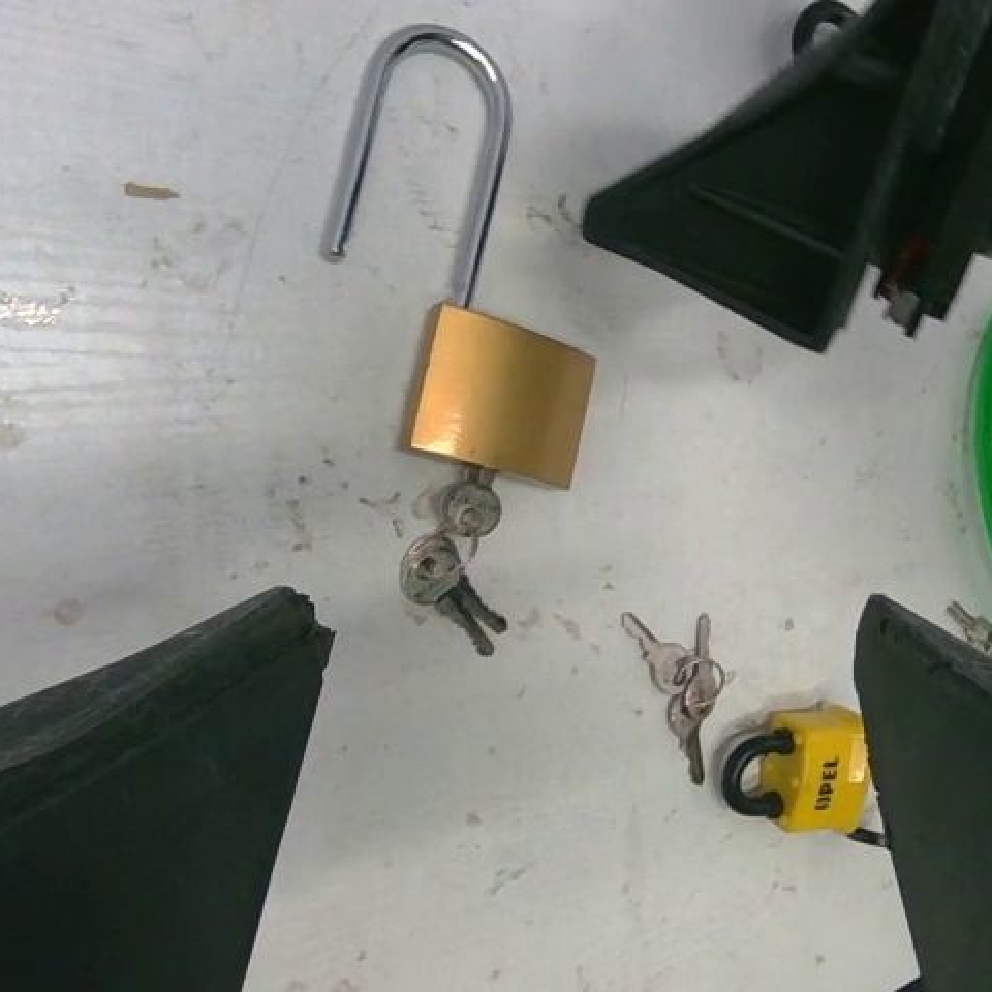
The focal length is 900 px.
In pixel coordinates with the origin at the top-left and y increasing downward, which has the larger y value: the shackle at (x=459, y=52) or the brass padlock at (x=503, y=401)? the brass padlock
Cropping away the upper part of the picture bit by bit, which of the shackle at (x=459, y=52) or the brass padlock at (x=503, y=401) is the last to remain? the brass padlock
